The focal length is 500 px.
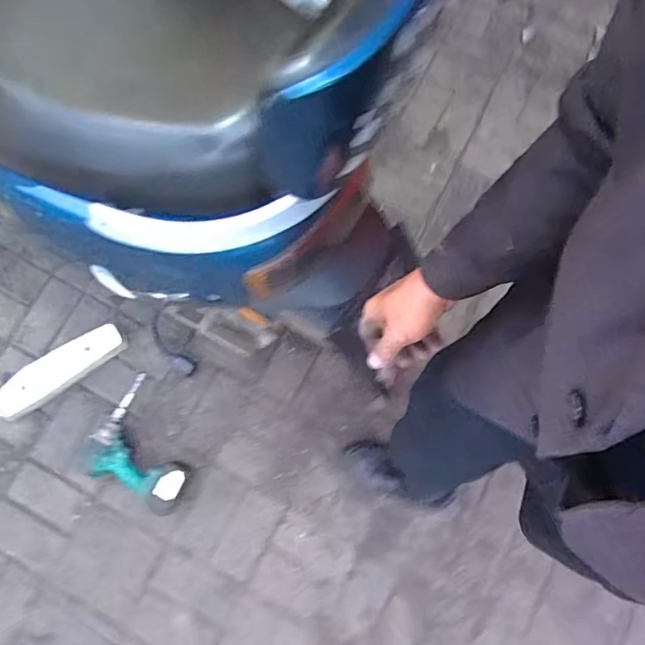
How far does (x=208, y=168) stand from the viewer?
0.48m

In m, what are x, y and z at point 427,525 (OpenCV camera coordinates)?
(0.244, 0.469, 1.155)

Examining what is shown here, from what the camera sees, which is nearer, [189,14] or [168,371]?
[189,14]

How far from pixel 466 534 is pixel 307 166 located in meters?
1.05

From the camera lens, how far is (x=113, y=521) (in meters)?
1.17

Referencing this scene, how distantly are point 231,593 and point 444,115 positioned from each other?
135.3 cm

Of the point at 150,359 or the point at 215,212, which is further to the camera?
the point at 150,359

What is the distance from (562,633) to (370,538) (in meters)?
0.47

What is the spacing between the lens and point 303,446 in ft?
3.96

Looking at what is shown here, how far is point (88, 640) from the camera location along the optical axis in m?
1.11

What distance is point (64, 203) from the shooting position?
23.35 inches

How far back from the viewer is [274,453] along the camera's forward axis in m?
1.20

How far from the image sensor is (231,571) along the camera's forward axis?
113.4cm

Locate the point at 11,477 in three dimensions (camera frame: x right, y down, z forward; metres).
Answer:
(-0.737, 0.367, 1.183)

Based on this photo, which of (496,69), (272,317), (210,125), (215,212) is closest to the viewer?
(210,125)

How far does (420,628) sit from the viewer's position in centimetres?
112.6

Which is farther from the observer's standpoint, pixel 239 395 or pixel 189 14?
pixel 239 395

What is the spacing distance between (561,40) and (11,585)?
6.937 ft

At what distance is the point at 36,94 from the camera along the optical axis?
534 millimetres

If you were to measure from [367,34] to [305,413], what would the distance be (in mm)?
1038

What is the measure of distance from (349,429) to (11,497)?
0.81m

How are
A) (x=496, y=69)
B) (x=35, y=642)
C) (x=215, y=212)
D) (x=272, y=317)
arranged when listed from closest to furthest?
(x=215, y=212) → (x=272, y=317) → (x=35, y=642) → (x=496, y=69)

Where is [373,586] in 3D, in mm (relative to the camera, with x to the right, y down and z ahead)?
(116, 601, 1137)
